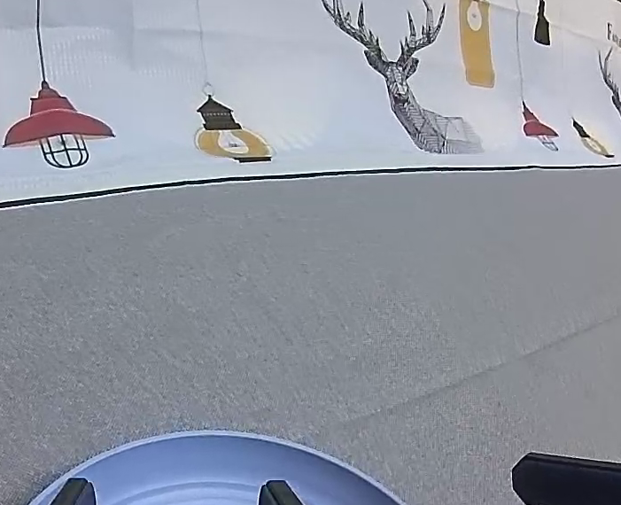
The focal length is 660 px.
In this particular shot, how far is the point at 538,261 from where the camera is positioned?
0.560 meters

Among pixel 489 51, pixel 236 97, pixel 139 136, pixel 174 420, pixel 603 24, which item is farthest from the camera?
pixel 603 24

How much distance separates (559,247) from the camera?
602 mm

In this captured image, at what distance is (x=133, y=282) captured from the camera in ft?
1.183

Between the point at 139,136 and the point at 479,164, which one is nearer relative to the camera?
the point at 139,136

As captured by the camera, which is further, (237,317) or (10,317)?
(237,317)

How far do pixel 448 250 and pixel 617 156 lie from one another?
578mm

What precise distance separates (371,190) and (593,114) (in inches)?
23.85

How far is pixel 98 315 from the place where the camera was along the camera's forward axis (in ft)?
1.090

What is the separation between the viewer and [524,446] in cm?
37.0

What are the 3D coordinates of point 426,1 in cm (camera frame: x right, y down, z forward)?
(13.9, -28.3, 70.1)

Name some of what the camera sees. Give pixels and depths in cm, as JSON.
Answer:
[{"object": "plate", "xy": [201, 462], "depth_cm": 26.3}, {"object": "desk", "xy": [290, 291], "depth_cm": 40.4}]

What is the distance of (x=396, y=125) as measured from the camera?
0.648m

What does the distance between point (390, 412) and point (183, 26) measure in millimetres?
350

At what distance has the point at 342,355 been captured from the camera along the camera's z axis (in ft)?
1.236

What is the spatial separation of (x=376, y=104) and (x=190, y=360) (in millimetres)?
397

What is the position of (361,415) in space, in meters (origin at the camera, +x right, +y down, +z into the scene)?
(0.029, 0.086, 0.345)

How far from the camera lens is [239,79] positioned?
21.73 inches
